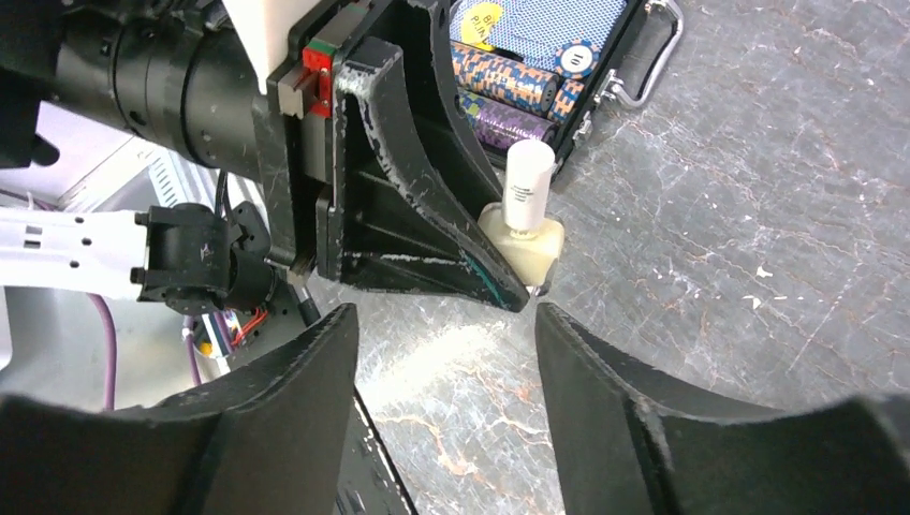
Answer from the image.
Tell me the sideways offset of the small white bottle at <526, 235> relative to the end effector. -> 2.9 centimeters to the right
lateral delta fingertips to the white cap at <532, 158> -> 2.8 centimeters to the right
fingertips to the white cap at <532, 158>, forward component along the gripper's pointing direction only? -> 3.9 centimeters
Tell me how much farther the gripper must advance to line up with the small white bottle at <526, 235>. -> 3.6 centimeters
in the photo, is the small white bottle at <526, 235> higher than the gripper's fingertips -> yes
